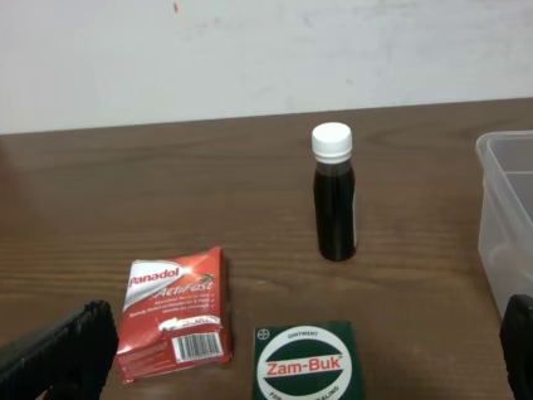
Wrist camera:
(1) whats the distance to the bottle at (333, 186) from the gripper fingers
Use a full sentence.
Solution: The gap from the gripper tips to the bottle at (333, 186) is around 22.2 centimetres.
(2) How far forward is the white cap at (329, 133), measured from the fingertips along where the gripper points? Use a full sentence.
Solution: The fingertips would come level with the white cap at (329, 133) after a forward move of 21.5 centimetres.
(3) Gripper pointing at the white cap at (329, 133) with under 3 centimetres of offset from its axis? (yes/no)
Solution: No.
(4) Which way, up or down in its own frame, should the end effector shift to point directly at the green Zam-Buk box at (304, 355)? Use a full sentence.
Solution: In the gripper frame, pointing straight at the green Zam-Buk box at (304, 355) requires the gripper to move down.
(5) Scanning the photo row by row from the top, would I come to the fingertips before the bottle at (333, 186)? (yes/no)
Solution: No.
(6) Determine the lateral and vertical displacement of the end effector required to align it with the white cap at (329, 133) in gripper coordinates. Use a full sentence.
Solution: The in-plane displacement from the gripper axis to the white cap at (329, 133) amounts to 2.3 centimetres right and 3.4 centimetres down.
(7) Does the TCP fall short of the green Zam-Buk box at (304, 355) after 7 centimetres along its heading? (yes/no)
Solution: Yes.
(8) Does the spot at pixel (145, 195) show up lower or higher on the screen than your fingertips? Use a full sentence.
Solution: The spot at pixel (145, 195) is higher in the photo.
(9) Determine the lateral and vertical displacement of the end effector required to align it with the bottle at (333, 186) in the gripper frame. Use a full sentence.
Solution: To center the bottle at (333, 186) on the tool axis, the gripper moves 2.7 centimetres right and 7.5 centimetres down.
